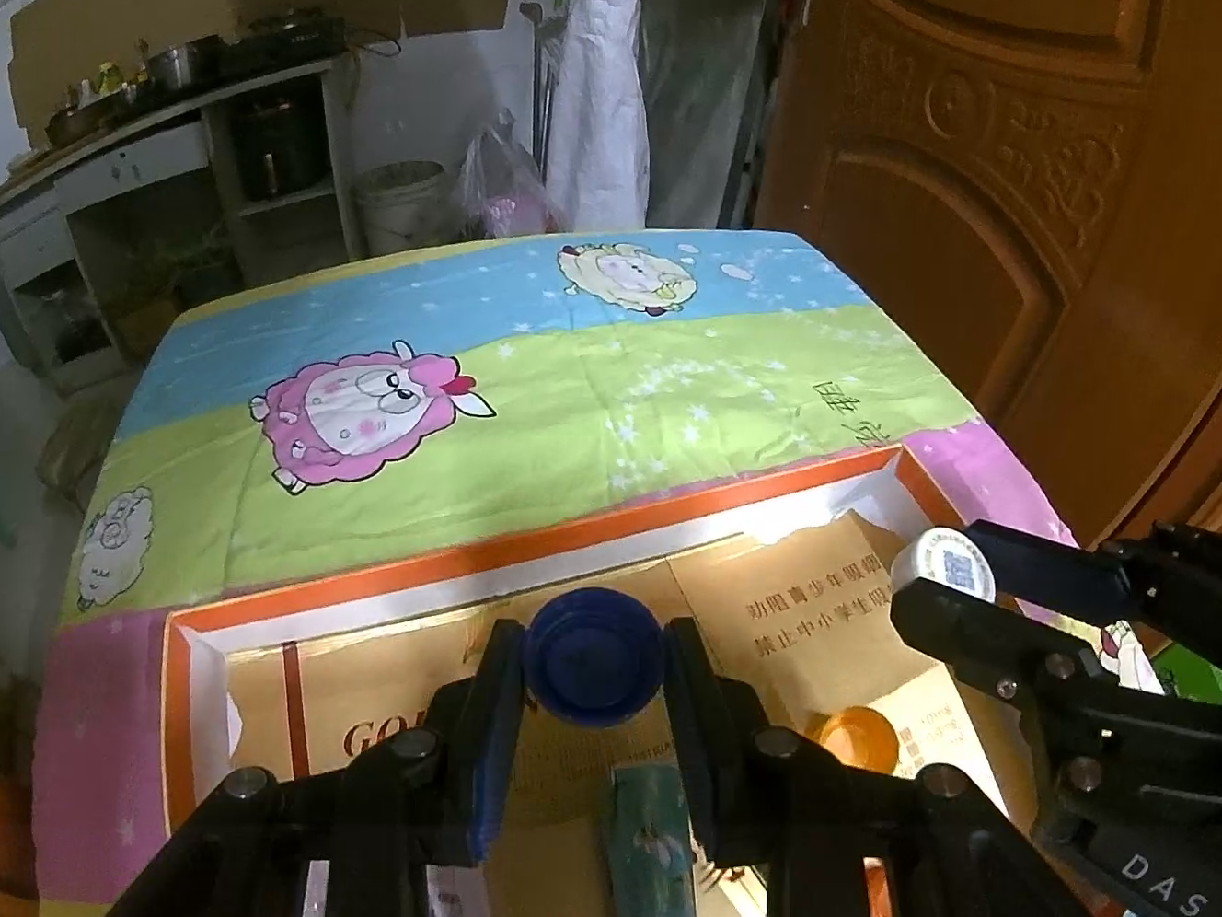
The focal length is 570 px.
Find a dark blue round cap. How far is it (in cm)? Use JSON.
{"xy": [591, 653], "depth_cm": 11.8}
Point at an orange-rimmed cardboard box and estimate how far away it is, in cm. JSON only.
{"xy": [293, 679], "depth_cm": 17.4}
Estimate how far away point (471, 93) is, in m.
1.491
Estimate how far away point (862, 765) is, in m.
0.152
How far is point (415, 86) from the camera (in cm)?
140.1
